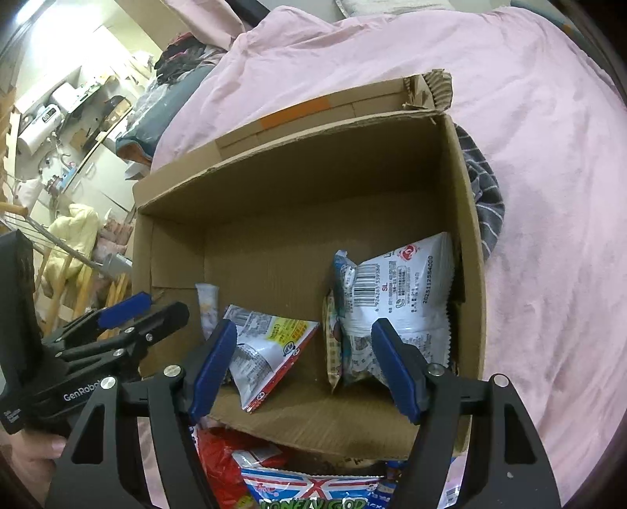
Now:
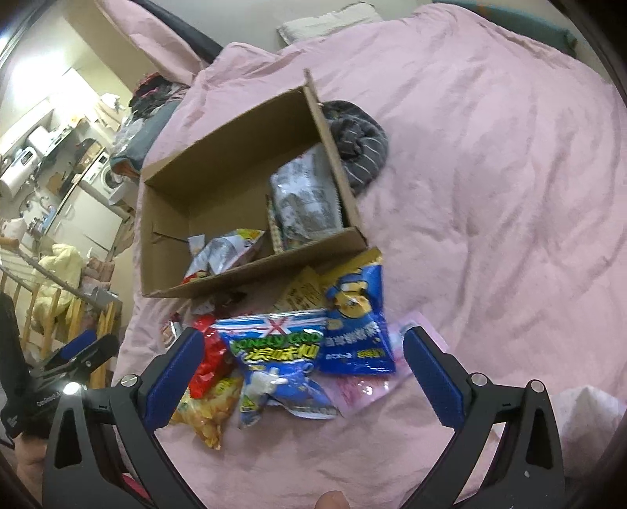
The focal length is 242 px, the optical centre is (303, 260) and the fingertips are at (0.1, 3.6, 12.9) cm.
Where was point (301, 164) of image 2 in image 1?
[406, 274]
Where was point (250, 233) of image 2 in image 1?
[293, 332]
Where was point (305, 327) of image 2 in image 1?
[349, 492]
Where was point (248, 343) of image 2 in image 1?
[280, 503]
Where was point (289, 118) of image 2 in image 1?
[393, 153]
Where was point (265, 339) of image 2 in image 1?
[301, 502]
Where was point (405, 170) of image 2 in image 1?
[523, 277]
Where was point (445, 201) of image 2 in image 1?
[551, 341]
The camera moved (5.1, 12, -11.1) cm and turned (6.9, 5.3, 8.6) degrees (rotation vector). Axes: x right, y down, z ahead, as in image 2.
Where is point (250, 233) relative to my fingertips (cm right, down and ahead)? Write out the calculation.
Same point in image 1: (293, 332)
Lens distortion: small
Corrected for the turn = (293, 332) rotated by (-6.9, -5.3, -8.6) degrees = (283, 368)
Shift in y = 368 − 233 = 135 px
Pixels from centre = 368 − 260 = 108 px
Depth = (focal length × move down − pixels from centre × move ahead) / shift = (242 × 12 − 108 × (-11.1)) / 135 = (2904 − (-1198.8)) / 135 = 4102.8 / 135 = 30.4 cm
Right of the camera ≈ -6.8 cm
Down from the camera ≈ -3.5 cm
From the fingertips = (right, down, depth) − fingertips = (-6.8, -3.5, 30.4) − (0.1, 3.6, 12.9) = (-6.9, -7.1, 17.5) cm
Between the fingers? no
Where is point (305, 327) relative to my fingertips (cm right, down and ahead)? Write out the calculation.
Same point in image 1: (349, 492)
Lens distortion: too large to triangulate
Depth ≈ 20.8 cm
Right of the camera ≈ 0.1 cm
Down from the camera ≈ 5.9 cm
From the fingertips = (right, down, depth) − fingertips = (0.1, 5.9, 20.8) − (0.1, 3.6, 12.9) = (0.0, 2.3, 7.9) cm
Between the fingers? no
